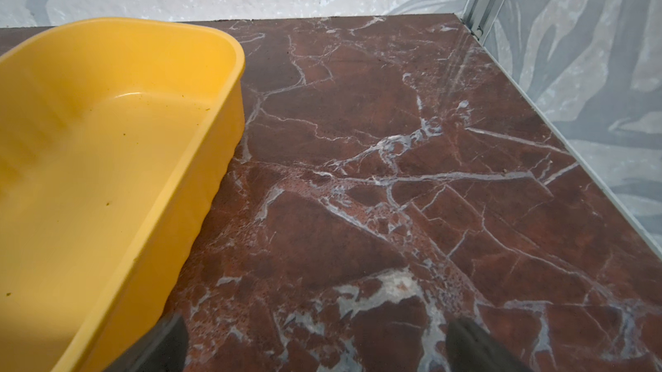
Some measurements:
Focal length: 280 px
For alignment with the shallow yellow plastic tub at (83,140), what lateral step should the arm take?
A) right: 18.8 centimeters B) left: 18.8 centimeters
B) left: 18.8 centimeters
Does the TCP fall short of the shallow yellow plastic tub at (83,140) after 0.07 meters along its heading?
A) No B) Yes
B) Yes
